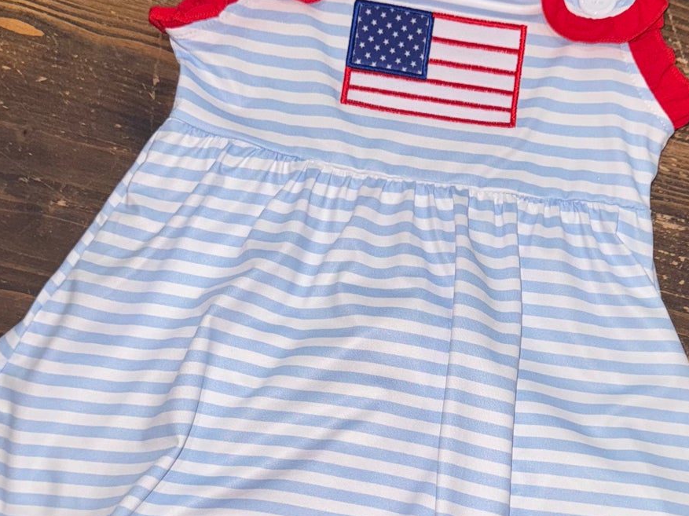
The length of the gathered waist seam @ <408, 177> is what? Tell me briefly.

The longest side of the gathered waist seam @ <408, 177> is approximately 26.2 cm.

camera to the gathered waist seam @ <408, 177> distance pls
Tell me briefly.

The depth of the gathered waist seam @ <408, 177> is 74.0 cm.

